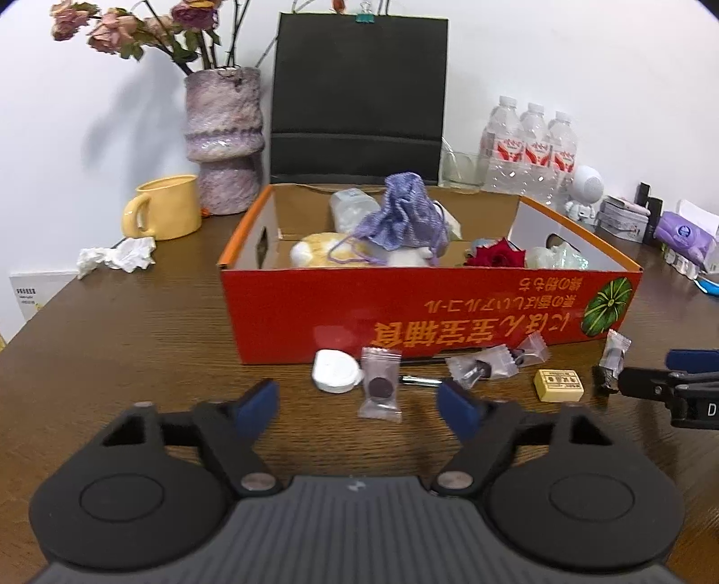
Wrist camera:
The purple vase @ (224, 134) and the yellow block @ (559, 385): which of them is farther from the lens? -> The purple vase.
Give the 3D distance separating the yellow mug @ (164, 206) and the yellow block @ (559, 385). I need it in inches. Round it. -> 19 in.
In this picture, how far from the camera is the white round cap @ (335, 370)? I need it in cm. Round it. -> 19 cm.
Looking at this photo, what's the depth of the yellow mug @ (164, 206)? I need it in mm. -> 384 mm.
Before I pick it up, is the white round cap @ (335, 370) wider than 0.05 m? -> No.
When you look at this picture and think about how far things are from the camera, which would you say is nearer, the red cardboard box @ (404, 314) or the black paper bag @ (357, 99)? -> The red cardboard box.
